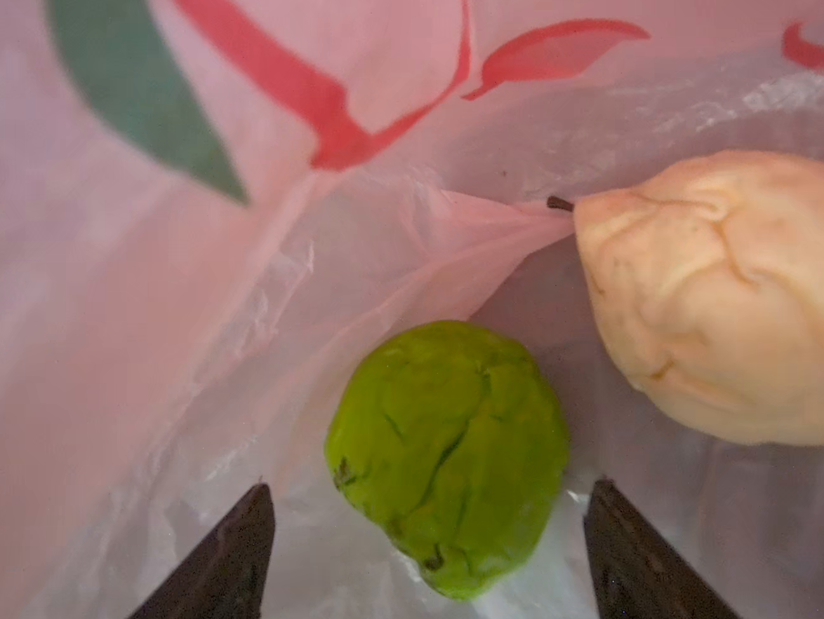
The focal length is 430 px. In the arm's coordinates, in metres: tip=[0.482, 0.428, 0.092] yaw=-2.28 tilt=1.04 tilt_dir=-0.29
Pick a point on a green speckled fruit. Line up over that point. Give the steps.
Green speckled fruit: pixel (445, 455)
Where the gripper would land: (464, 506)
Error right in the image ≈ -0.003 m
Error up in the image ≈ 0.011 m
Image right, in the arm's axes = (cos(yaw), sin(yaw)) = (cos(-2.28), sin(-2.28)) = (-0.651, -0.759)
Image up, in the arm's axes = (-sin(yaw), cos(yaw)) = (0.759, -0.651)
Move = error right * image right + error up * image up = -0.003 * (-0.651, -0.759) + 0.011 * (0.759, -0.651) = (0.010, -0.005) m
Goal = tip + move = (0.482, 0.428) + (0.010, -0.005) = (0.492, 0.423) m
Length of the move = sqrt(0.010^2 + (-0.005)^2) = 0.011 m
Lined up before the move (within 0.02 m)? 0.011 < 0.02, so yes
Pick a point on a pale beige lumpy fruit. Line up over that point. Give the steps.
Pale beige lumpy fruit: pixel (772, 298)
Where the gripper would land: (464, 506)
Error right in the image ≈ 0.074 m
Error up in the image ≈ 0.038 m
Image right, in the arm's axes = (cos(yaw), sin(yaw)) = (cos(-2.28), sin(-2.28)) = (-0.651, -0.759)
Image up, in the arm's axes = (-sin(yaw), cos(yaw)) = (0.759, -0.651)
Move = error right * image right + error up * image up = 0.074 * (-0.651, -0.759) + 0.038 * (0.759, -0.651) = (-0.019, -0.081) m
Goal = tip + move = (0.482, 0.428) + (-0.019, -0.081) = (0.463, 0.347) m
Length of the move = sqrt((-0.019)^2 + (-0.081)^2) = 0.083 m
Lined up before the move (within 0.02 m)? 0.083 >= 0.02, so no
